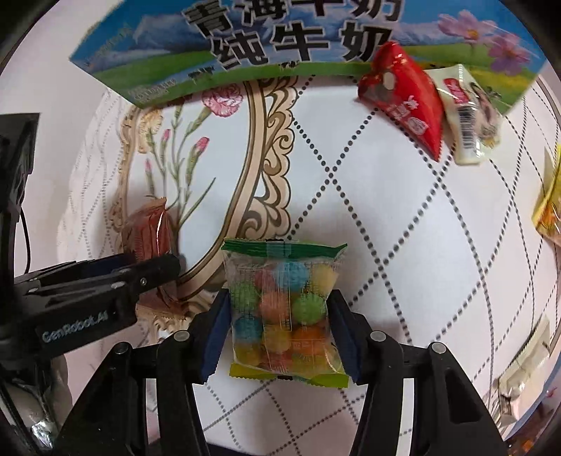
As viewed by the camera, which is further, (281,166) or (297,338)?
(281,166)

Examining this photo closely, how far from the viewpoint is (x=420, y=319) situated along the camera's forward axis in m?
0.096

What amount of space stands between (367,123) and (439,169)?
0.168ft

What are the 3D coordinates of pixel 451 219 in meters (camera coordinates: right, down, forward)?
(0.095, -0.010, 0.091)

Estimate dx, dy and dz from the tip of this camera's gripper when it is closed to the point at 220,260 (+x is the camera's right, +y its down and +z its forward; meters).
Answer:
(-0.041, -0.021, 0.013)

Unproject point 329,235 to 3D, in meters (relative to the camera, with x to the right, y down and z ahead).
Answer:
(0.028, -0.001, 0.119)

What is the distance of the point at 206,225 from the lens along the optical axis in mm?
147

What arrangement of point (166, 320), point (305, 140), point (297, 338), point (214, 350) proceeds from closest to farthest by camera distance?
point (214, 350)
point (297, 338)
point (305, 140)
point (166, 320)

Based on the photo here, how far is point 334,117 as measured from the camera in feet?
0.386

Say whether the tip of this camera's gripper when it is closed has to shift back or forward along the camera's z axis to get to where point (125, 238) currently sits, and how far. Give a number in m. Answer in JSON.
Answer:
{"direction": "forward", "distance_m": 0.029}

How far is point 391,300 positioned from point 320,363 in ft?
0.166

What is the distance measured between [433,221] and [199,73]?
0.194 meters

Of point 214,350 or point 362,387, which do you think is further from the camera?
point 362,387

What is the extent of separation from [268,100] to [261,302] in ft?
0.446

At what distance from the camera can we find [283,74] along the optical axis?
0.129 metres

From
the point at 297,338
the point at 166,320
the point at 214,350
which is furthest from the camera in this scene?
the point at 166,320

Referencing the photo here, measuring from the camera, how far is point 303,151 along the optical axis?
12.5 centimetres

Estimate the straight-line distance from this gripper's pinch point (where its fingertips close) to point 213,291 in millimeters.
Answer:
49

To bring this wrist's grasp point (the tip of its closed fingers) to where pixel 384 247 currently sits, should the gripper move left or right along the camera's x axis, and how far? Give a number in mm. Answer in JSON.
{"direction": "right", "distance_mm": 55}

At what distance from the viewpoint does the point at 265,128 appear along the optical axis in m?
0.134

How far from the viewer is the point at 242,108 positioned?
0.462 ft

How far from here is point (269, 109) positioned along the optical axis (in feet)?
0.441

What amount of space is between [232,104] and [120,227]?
157mm

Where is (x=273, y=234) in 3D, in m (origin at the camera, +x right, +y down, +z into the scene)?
(-0.003, -0.002, 0.132)

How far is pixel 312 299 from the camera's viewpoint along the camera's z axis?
0.323 ft
